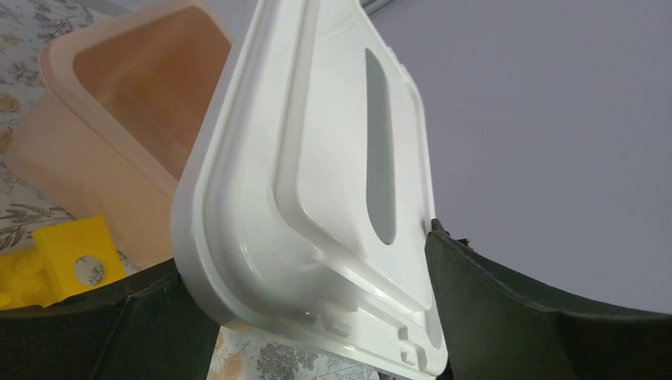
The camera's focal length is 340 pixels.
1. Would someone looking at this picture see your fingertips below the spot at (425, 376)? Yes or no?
No.
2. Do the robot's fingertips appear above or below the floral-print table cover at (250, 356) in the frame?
In the frame, the robot's fingertips are above the floral-print table cover at (250, 356).
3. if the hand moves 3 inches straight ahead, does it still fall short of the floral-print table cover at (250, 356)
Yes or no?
No.
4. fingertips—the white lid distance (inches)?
About 1.2 inches straight-line.
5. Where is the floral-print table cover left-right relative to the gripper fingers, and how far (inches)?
4.3 inches left or so.
